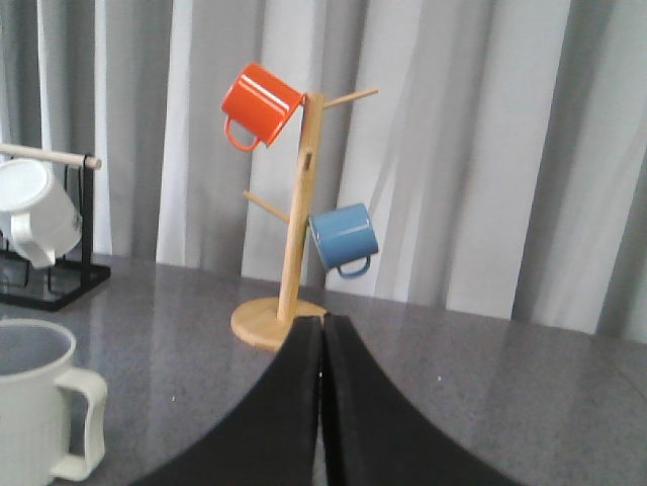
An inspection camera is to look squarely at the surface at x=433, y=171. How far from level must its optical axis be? 0 deg.
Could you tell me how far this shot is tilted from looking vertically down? 73 deg.
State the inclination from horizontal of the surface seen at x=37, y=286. 3 deg.
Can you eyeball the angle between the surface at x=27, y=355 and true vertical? 19 deg.
